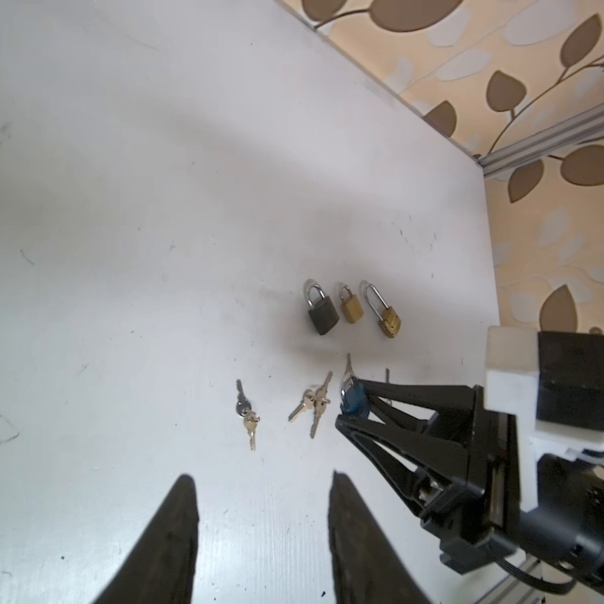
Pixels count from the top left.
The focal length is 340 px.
How far does the arm still need to advance before the fingertips are even with the long-shackled brass padlock at (389, 321)? Roughly is fine. Don't use digits. three hundred eight millimetres
Along the direction of approach, how far does the dark grey padlock at (325, 317) lie ahead of the tips? Roughly is fine. Don't use digits. two hundred fifty-four millimetres
Please report the left/right offset of the small key at (251, 418) from the gripper. Roughly is fine. Don't use digits. left ten millimetres
is the dark grey padlock at (325, 317) on the gripper's right side
(yes/no) yes
Relative to the gripper, is the long-shackled brass padlock at (389, 321) on the left? (yes/no) no
I need the approach-axis distance from the fingertips to the small key at (251, 418). Roughly is fine. Don't use digits. one hundred sixty-five millimetres
